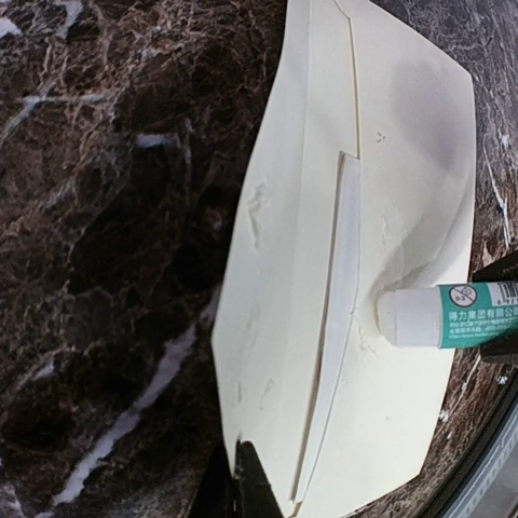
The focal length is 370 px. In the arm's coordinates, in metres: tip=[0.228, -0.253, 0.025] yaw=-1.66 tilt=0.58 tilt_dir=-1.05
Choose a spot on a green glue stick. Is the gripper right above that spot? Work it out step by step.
Green glue stick: at (452, 315)
Where the gripper would land: (216, 438)
Gap right in the picture ≈ 0.072 m
Gap up in the picture ≈ 0.033 m
Picture right, in the arm's axes = (cos(yaw), sin(yaw)) = (cos(-1.66), sin(-1.66)) = (-0.089, -0.996)
Picture up, in the arm's axes = (-sin(yaw), cos(yaw)) = (0.996, -0.089)
Move = gap right × picture right + gap up × picture up = 0.072 × (-0.089, -0.996) + 0.033 × (0.996, -0.089) = (0.026, -0.075) m
New position = tip + move = (0.228, -0.253) + (0.026, -0.075) = (0.254, -0.328) m
Distance to move = √(0.026² + (-0.075)²) = 0.079 m
Lined up (within 0.02 m)? 0.079 ≥ 0.02, so no
